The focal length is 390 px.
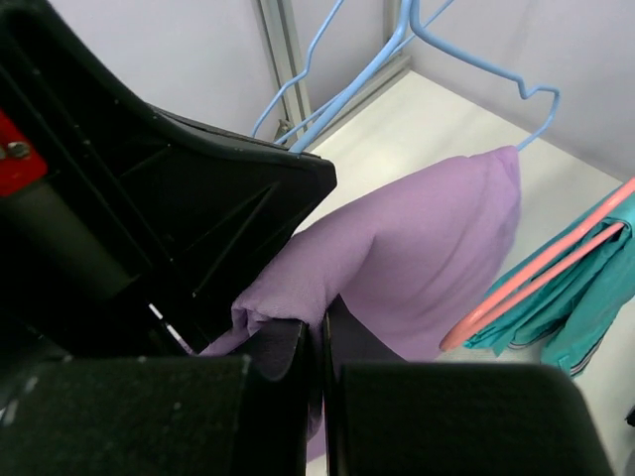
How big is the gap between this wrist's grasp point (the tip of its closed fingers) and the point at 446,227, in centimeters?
7.9

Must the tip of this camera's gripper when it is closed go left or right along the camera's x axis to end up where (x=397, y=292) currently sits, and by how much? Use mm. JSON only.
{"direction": "right", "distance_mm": 35}

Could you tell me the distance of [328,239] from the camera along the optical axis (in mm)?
137

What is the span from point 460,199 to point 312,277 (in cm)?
11.8

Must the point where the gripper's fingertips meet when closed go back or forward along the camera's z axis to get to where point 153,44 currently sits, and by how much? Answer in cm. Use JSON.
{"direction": "forward", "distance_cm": 34.4}

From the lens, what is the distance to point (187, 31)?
1.677 feet

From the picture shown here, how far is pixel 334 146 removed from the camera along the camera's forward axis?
721mm

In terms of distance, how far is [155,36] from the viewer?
488mm

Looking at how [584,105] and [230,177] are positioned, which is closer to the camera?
[230,177]

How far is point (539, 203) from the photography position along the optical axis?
0.60 meters

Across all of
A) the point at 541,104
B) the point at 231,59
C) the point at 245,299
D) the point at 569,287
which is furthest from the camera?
the point at 541,104

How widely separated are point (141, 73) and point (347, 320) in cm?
53.2

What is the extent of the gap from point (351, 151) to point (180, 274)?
637 millimetres

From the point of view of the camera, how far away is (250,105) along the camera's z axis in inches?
26.13

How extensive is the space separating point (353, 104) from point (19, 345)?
73.2 centimetres

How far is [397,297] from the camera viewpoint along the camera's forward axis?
0.18 meters

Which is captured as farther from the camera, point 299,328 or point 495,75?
point 495,75

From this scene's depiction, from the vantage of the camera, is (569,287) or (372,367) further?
(569,287)

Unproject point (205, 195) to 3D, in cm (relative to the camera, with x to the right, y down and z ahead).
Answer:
(-3.3, -1.3, 10.9)

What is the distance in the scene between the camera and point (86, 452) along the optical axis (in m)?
0.03

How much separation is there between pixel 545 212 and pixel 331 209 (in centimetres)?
33.2

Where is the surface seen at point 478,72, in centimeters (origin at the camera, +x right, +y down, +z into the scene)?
(28.5, -30.6, 70.0)

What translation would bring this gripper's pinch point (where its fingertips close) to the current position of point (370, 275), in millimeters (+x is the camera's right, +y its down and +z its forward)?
(21, -3, 10)

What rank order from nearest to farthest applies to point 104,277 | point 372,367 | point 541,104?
point 372,367 < point 104,277 < point 541,104

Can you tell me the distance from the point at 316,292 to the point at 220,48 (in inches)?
21.76

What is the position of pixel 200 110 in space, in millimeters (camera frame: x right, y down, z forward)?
(-190, -205, 605)

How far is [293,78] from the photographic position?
1.915 ft
